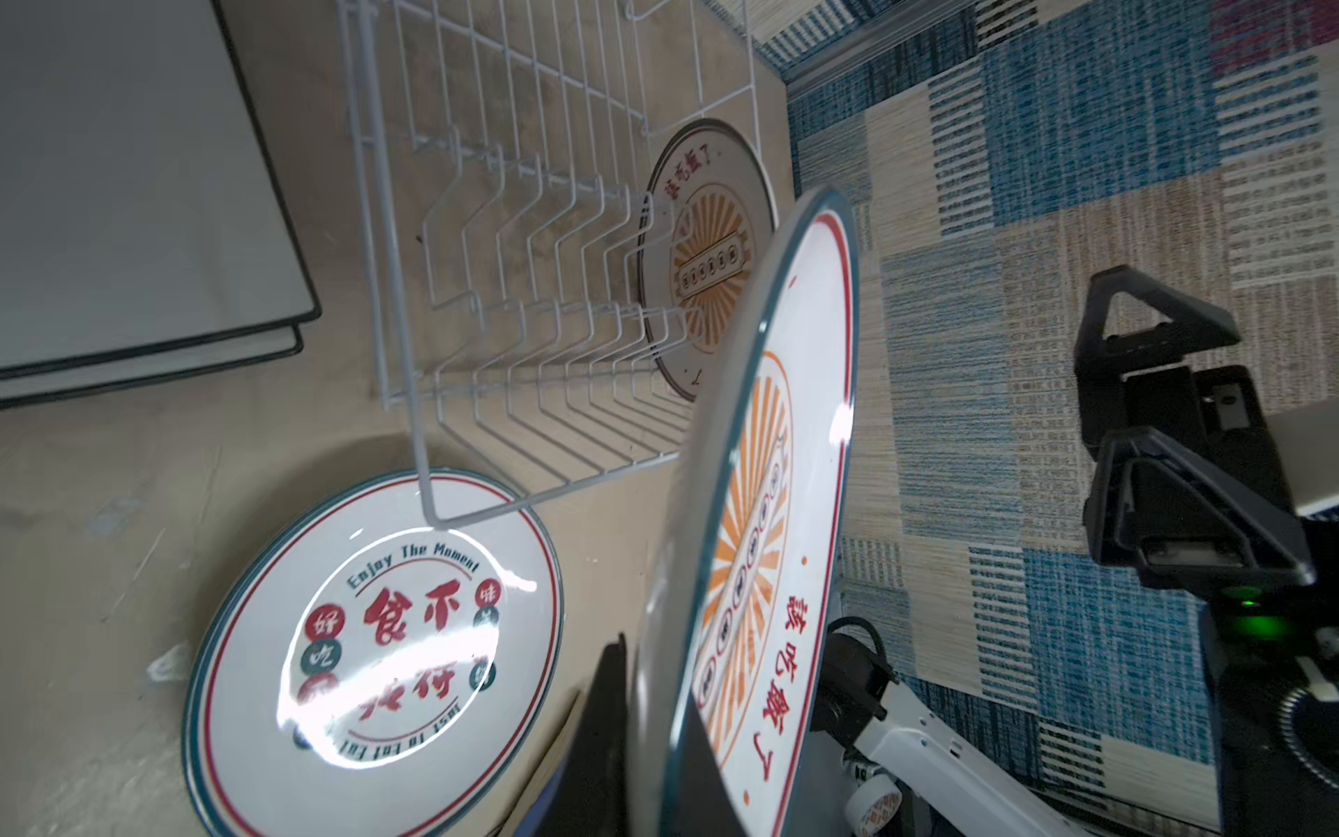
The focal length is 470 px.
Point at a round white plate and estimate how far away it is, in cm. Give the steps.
Location: (369, 684)
Edge pixels: (200, 654), (556, 654)
Apparent size = 556 - 200 = 356 px
Actual size ≈ 19.6 cm
Depth = focal length · actual size / apparent size = 470 · 19.6 / 356 = 25.9 cm
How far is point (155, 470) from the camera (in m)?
0.22
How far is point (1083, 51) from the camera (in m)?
0.55
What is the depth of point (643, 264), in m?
0.46
